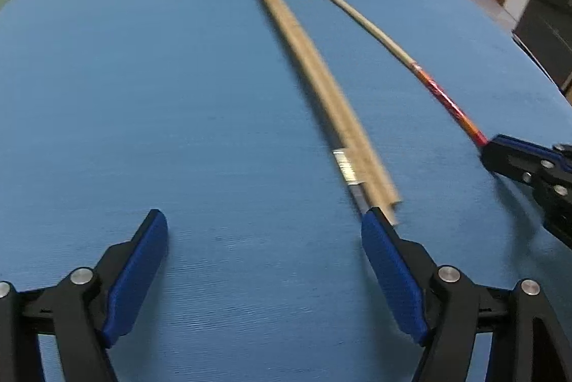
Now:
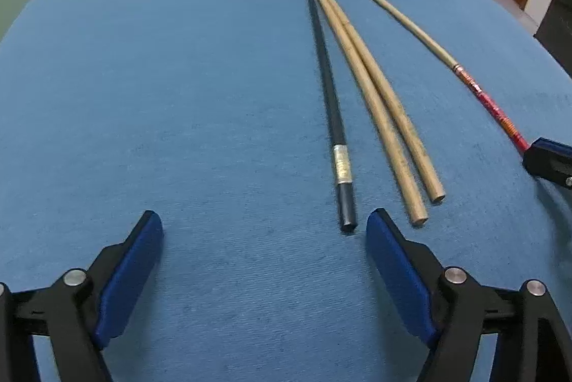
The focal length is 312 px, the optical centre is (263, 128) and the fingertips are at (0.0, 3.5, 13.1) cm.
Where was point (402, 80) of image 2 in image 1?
[358, 82]
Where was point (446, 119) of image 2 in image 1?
[403, 120]
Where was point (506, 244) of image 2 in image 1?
[465, 246]
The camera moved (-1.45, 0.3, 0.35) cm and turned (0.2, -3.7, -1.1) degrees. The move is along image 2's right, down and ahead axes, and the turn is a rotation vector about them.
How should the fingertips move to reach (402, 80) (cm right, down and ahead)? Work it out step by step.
In image 1: (358, 82)
Lens distortion: too large to triangulate
Depth ≈ 18.6 cm
Right of the camera ≈ 9.0 cm
Down from the camera ≈ -3.1 cm
Offset = (right, down, depth) - fingertips = (9.0, -3.1, 18.6) - (0.0, 3.5, 13.1) = (9.0, -6.6, 5.5) cm
Between the fingers? no
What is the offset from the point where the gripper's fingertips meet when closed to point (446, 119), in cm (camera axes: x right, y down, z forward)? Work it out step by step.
In image 1: (403, 120)
Lens distortion: too large to triangulate
Depth ≈ 16.5 cm
Right of the camera ≈ 11.1 cm
Down from the camera ≈ -0.5 cm
Offset = (right, down, depth) - fingertips = (11.1, -0.5, 16.5) - (0.0, 3.5, 13.1) = (11.1, -4.0, 3.4) cm
Between the fingers? no
